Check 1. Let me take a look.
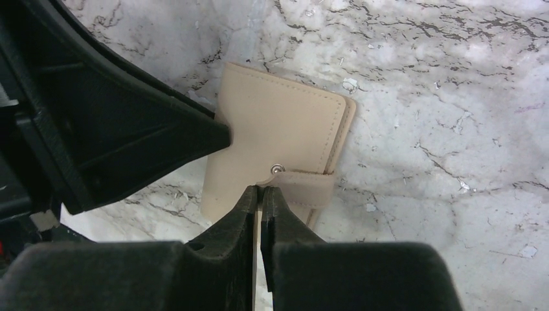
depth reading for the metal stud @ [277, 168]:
17.0 cm
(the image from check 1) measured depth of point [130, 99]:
12.3 cm
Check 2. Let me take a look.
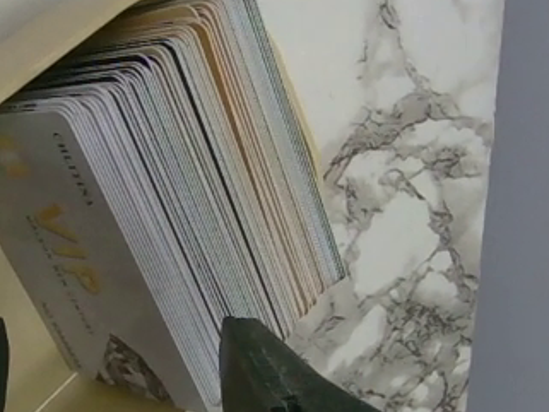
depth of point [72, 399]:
20.9 cm
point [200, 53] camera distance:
16.3 cm
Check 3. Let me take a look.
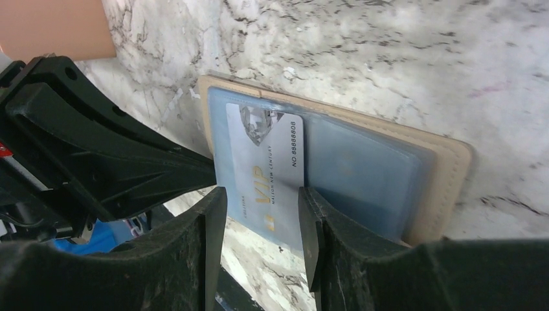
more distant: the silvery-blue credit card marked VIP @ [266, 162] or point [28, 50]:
Point [28, 50]
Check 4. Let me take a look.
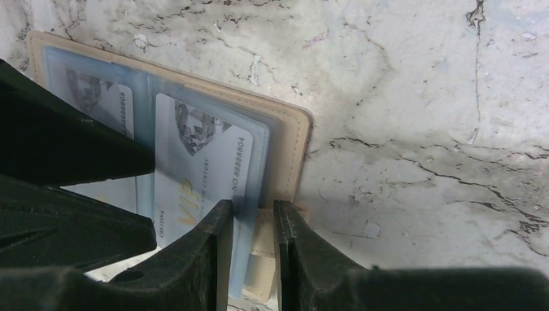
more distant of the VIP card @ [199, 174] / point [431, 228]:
The VIP card @ [199, 174]
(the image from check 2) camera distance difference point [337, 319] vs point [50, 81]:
15.3 cm
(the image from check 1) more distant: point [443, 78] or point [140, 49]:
Point [140, 49]
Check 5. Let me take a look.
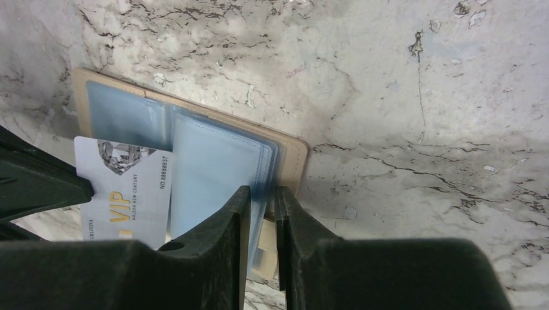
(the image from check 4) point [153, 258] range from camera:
8.5 cm
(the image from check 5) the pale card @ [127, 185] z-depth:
17.3 cm
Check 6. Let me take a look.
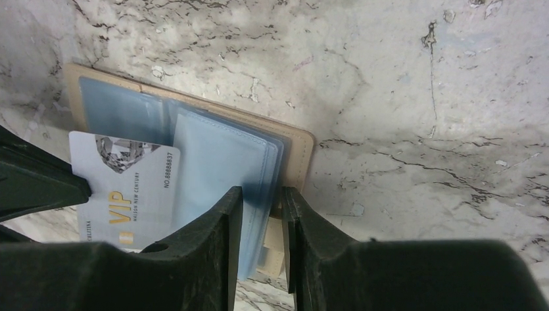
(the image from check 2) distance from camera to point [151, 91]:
15.4 cm
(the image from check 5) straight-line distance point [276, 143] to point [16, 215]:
15.6 cm
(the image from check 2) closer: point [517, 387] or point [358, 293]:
Point [358, 293]
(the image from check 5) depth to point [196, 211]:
17.6 cm
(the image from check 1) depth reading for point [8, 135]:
10.3 cm
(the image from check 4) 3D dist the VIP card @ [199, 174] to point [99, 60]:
7.5 cm
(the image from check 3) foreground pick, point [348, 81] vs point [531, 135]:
Point [531, 135]
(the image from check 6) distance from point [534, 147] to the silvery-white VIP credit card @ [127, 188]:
19.3 cm
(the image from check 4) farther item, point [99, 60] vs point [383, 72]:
Point [99, 60]
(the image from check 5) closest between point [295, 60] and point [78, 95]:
Point [295, 60]
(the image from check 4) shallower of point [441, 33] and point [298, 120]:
Point [441, 33]
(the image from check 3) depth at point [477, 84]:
8.8 cm
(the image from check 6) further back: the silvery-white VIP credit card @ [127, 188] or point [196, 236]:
The silvery-white VIP credit card @ [127, 188]
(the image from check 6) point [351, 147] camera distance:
13.3 cm
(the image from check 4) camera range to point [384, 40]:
11.6 cm
